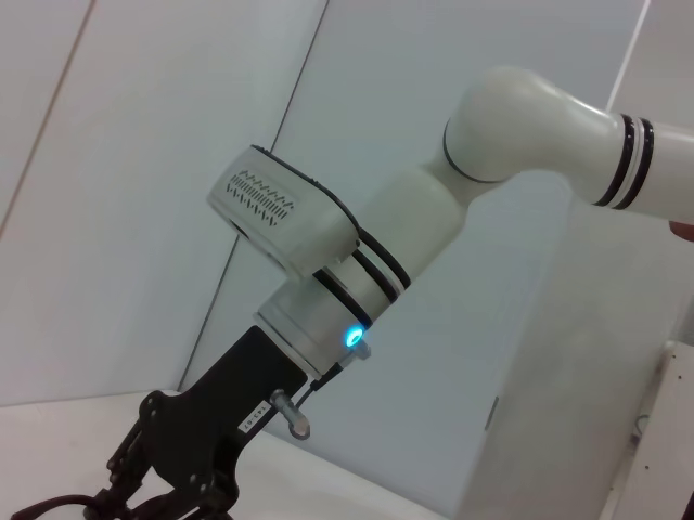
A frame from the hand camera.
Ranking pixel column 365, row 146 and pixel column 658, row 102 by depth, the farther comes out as pixel column 658, row 102.
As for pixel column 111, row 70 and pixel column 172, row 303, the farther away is pixel column 172, row 303.
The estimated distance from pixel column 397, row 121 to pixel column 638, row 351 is 113.9 centimetres.
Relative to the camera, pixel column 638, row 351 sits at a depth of 166.7 centimetres.
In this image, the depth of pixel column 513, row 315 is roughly 79.8 centimetres.
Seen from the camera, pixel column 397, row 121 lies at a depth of 83.9 centimetres.
